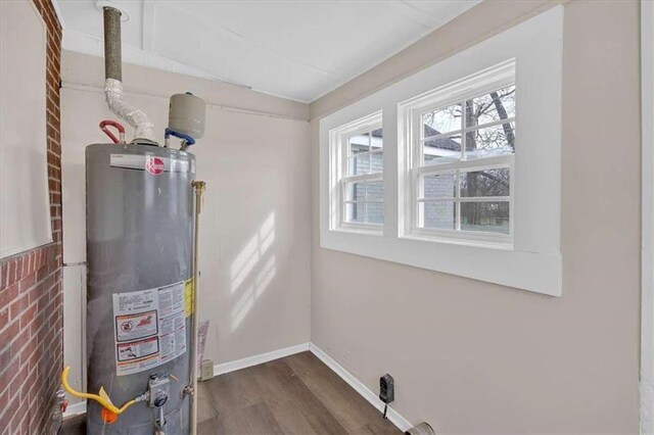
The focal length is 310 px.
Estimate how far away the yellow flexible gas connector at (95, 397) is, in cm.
119.7
